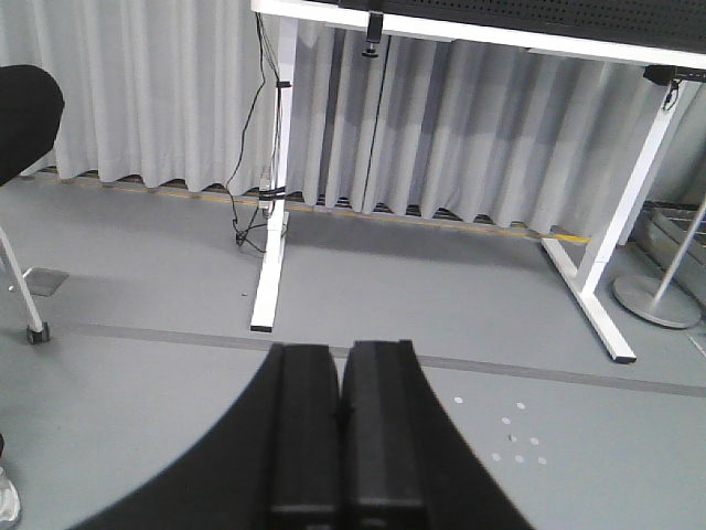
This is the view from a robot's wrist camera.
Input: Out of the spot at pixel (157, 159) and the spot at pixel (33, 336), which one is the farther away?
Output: The spot at pixel (157, 159)
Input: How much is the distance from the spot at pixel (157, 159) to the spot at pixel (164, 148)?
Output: Around 5 cm
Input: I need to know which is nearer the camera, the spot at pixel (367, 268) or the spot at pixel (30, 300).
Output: The spot at pixel (30, 300)
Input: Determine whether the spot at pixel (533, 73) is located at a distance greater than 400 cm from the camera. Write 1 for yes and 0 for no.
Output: 0
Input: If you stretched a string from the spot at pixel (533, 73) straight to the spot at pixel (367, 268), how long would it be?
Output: Around 90 cm
